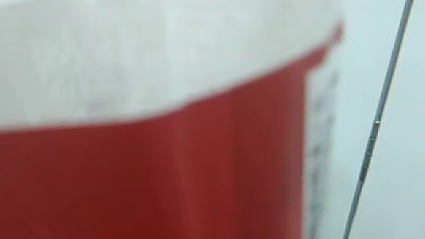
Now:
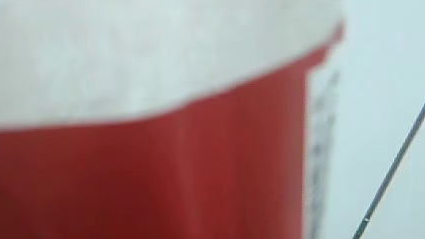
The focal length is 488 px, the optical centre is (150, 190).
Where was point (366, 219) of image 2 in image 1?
[378, 121]
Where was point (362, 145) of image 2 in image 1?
[356, 39]
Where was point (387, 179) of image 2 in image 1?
[392, 70]
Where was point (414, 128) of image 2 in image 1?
[409, 4]
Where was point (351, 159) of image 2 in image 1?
[347, 58]
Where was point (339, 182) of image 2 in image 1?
[340, 88]
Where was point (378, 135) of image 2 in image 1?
[371, 23]
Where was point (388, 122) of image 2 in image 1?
[378, 5]
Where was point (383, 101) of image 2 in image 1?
out of view
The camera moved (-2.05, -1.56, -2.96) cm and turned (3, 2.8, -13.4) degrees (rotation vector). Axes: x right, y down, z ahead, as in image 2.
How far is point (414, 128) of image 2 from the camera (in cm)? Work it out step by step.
Match in image 1: (409, 4)
Lens distortion: small
With the camera's turn undone = (409, 4) rotated by (-3, -2.8, 13.4) degrees = (407, 96)
Parallax in y = 96 - 128 = -32 px
Pixels from centre = 96 - 190 = -94 px
Depth = (focal length * move down - pixels from centre * move ahead) / parallax = (488 * (-1.56) - (-94) * (-2.96)) / (-32) = (-761.28 - 278.24) / (-32) = -1039.52 / (-32) = 32.5 cm
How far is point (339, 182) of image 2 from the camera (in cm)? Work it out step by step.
Match in image 1: (340, 88)
Lens distortion: small
With the camera's turn undone = (340, 88) rotated by (-3, -2.8, 13.4) degrees = (327, 158)
Parallax in y = 158 - 182 = -24 px
Pixels from centre = 158 - 190 = -32 px
Depth = (focal length * move down - pixels from centre * move ahead) / parallax = (488 * (-1.56) - (-32) * (-2.96)) / (-24) = (-761.28 - 94.72) / (-24) = -856 / (-24) = 35.7 cm
